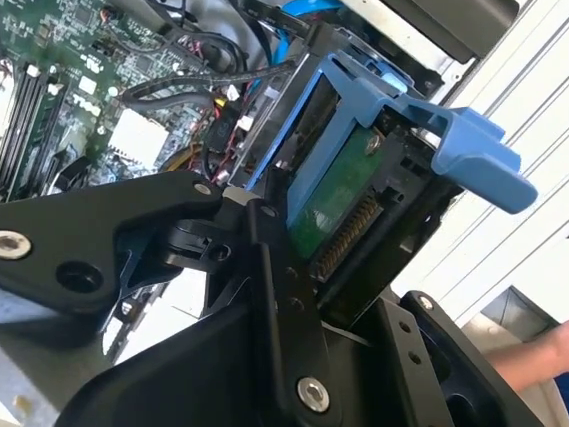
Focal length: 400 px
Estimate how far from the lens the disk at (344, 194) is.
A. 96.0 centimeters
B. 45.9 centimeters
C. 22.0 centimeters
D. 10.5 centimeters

D.

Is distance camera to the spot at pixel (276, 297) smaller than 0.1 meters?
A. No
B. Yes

B.

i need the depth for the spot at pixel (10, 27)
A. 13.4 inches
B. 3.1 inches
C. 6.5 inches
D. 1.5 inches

A.

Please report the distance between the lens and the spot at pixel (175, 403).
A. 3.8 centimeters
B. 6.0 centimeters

B.

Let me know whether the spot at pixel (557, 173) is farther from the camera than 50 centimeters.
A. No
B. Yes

A.

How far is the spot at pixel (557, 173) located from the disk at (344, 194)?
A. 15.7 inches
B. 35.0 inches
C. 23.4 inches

A.

